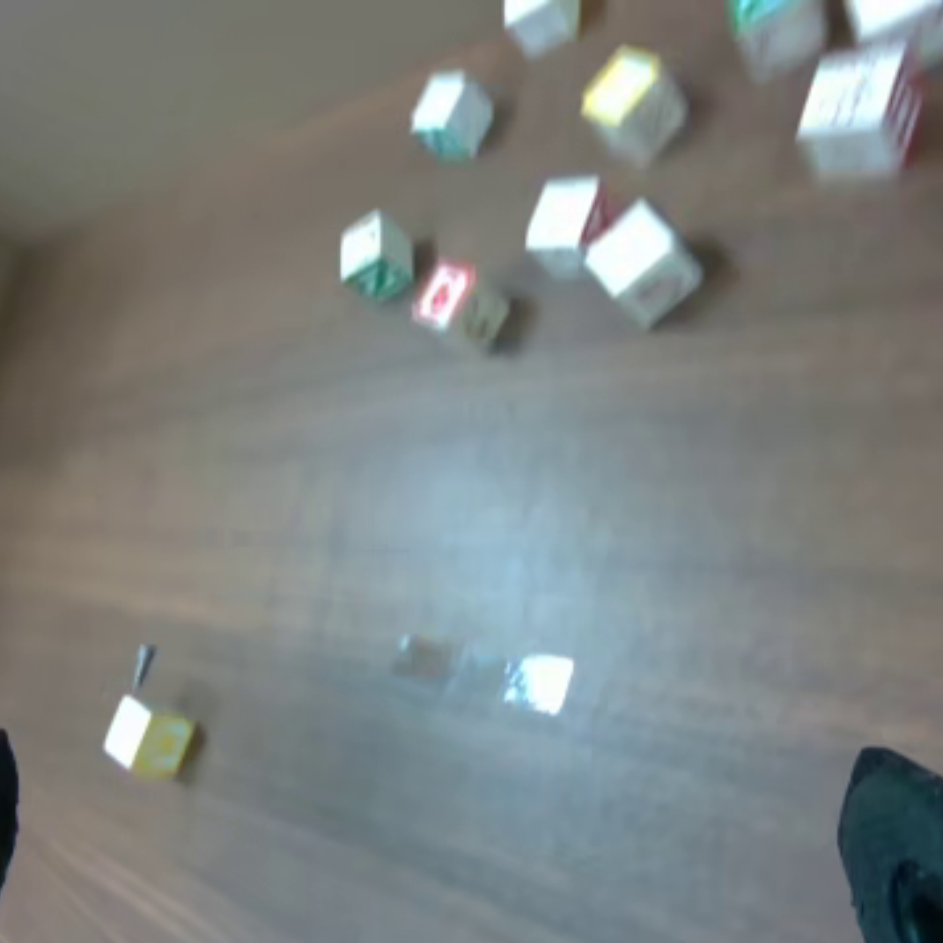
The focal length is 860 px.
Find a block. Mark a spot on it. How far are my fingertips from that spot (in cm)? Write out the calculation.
Where the fingertips would meet: at (428, 787), depth ~ 9.5 cm
Block: at (635, 109), depth ~ 38.3 cm
Forward = object depth - fingertip depth = 38.3 - 9.5 = 28.8 cm
Right of the fingertips ~ 9.2 cm
Down from the fingertips ~ -19.8 cm
Total distance = sqrt(forward**2 + right**2 + down**2) = sqrt(28.8**2 + 9.2**2 + (-19.8)**2) = 36.1 cm
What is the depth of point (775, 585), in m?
0.293
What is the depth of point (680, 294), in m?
0.356
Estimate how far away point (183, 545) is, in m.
0.539
